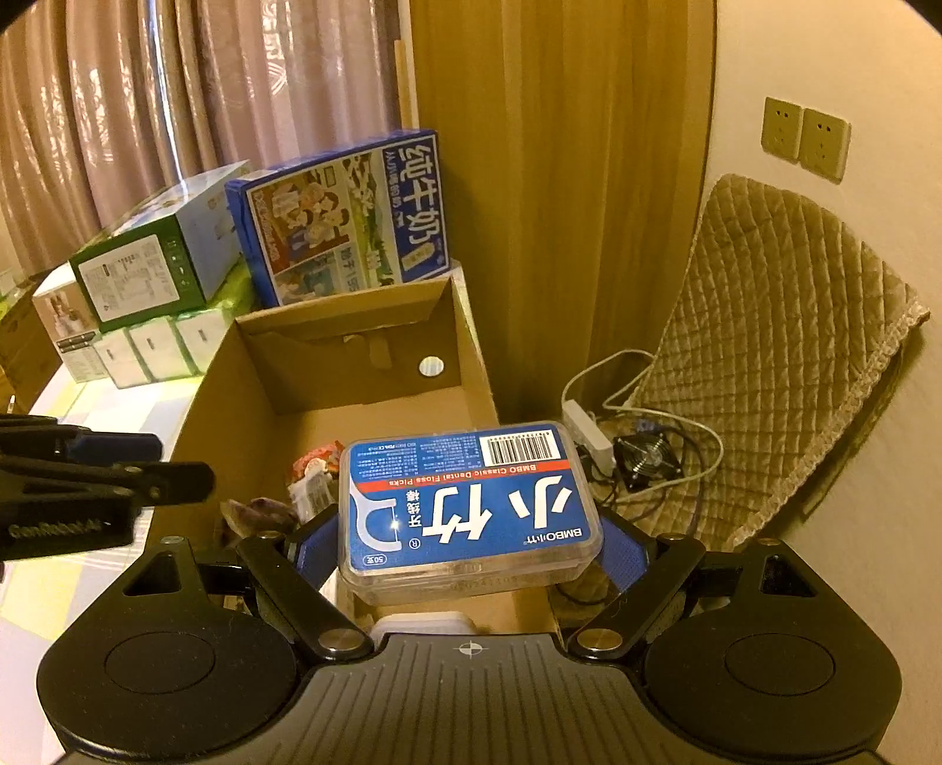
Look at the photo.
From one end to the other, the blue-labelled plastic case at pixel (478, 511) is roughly 7.4 cm.
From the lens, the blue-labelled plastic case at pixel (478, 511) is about 12.5 cm away.
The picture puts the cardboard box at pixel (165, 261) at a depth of 41.8 cm.
